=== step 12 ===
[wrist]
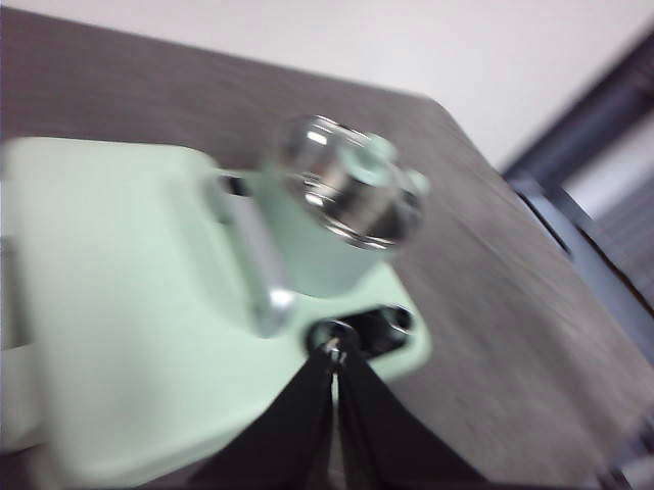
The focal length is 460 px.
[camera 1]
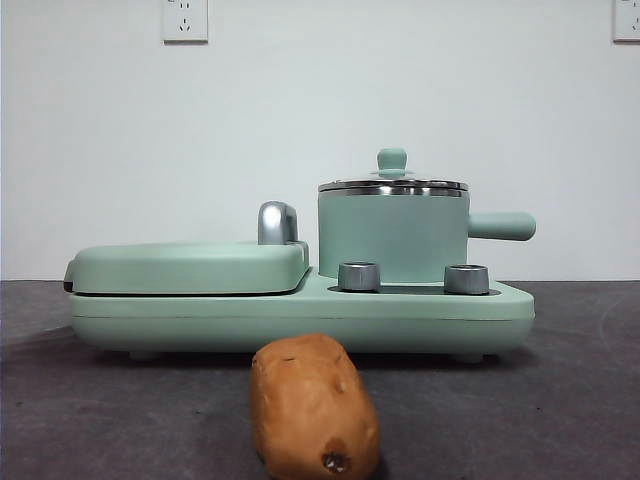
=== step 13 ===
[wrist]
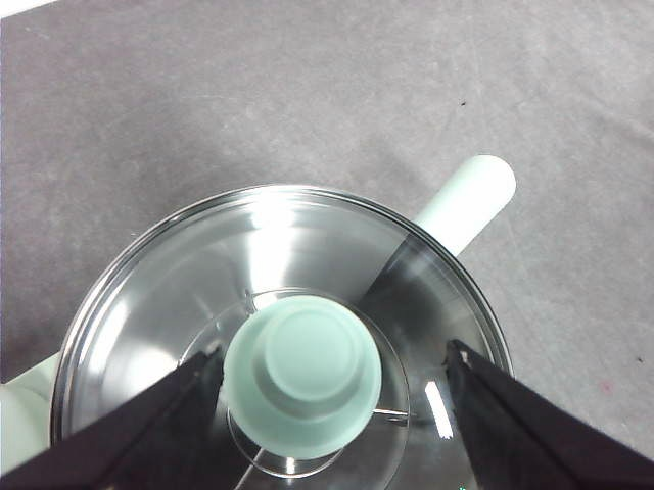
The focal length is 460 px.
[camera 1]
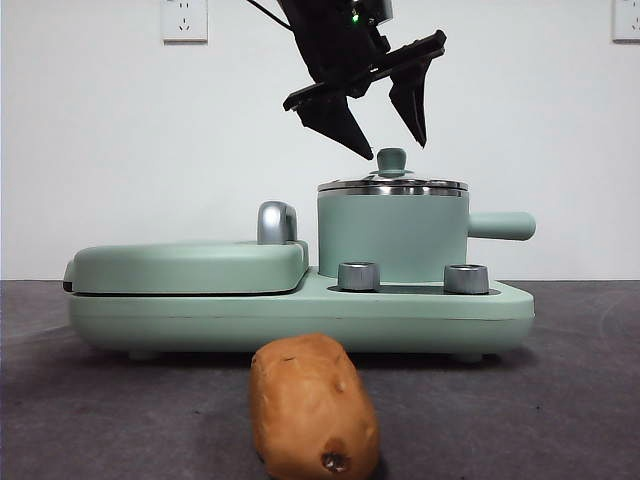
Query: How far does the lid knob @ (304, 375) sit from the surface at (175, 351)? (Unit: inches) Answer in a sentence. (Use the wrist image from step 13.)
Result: I'd say 2.8 inches.
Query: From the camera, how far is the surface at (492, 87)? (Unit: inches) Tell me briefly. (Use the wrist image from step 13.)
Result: Around 17.3 inches.
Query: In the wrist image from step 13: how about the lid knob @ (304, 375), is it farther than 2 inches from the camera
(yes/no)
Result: Yes.
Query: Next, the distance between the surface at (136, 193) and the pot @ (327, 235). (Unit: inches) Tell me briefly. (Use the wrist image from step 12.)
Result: Estimated: 6.0 inches.
